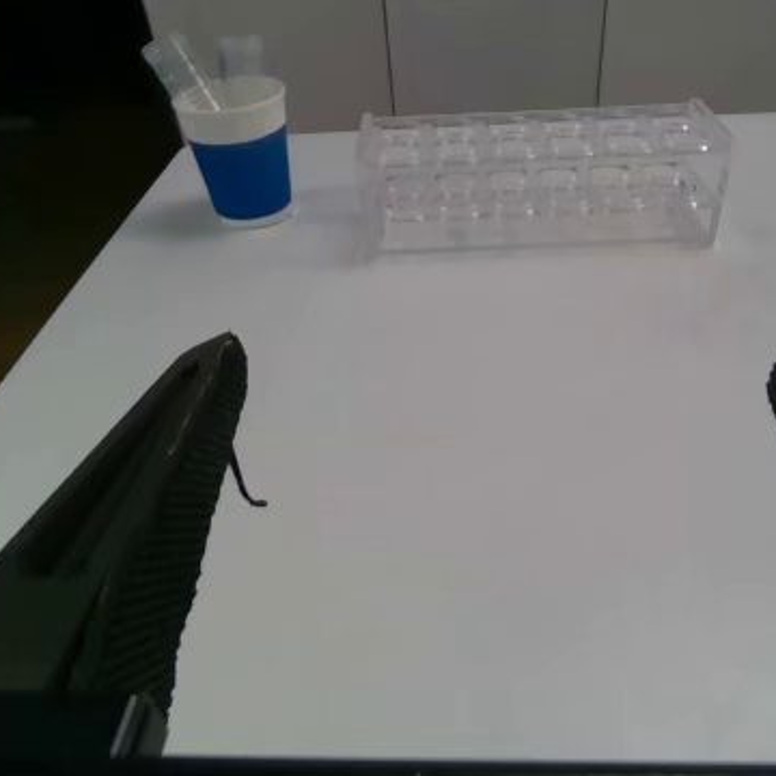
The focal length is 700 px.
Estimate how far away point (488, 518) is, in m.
0.309
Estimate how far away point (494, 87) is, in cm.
131.3
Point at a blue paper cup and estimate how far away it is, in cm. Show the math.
Location: (236, 136)
Opposite edges: (228, 81), (238, 227)
Size in the image = √((238 - 228)² + (227 - 81)²) = 146 px
True size ≈ 10.5 cm
Depth = focal length · true size / size in the image = 700 · 10.5 / 146 = 50.3 cm
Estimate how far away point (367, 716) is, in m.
0.247
